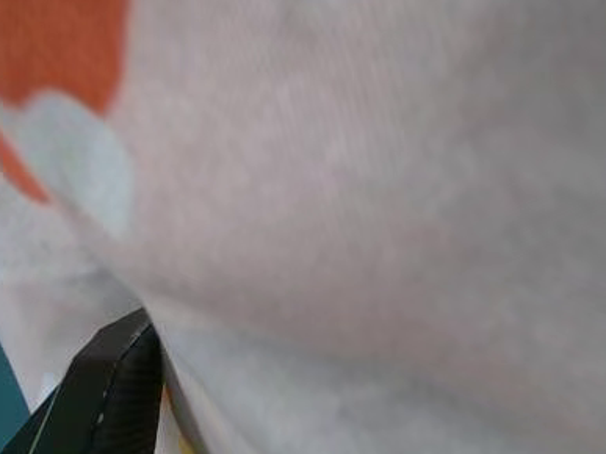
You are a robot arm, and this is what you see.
- Does the camera see the surface at (33,293) at a greater distance than the surface at (387,437)?
- yes
- So how far away from us is the surface at (472,435) in this picture (cm)? No need to be exact. Spell it out.
- seven centimetres
- Is the surface at (13,255) or the surface at (277,431) the nearer one?
- the surface at (277,431)
- How far is the surface at (227,385) from me, looking through this camera (cm)? No need to be exact. Spell it out.
- eight centimetres
